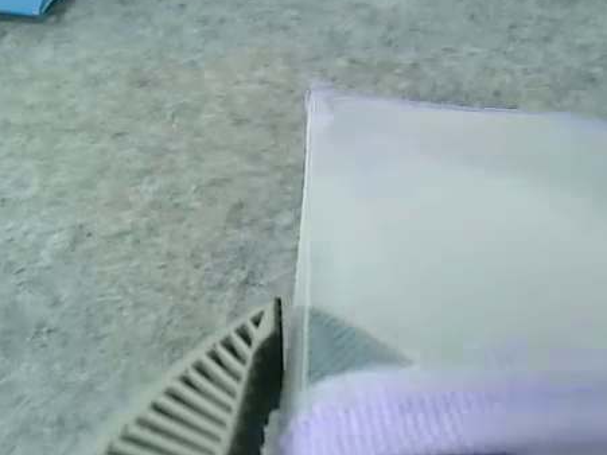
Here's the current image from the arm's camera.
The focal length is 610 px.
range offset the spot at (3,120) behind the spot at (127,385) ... 88 millimeters.
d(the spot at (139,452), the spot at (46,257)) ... 191 millimeters.
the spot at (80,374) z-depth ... 228 millimeters.
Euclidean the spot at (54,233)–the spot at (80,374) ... 68 millimeters.
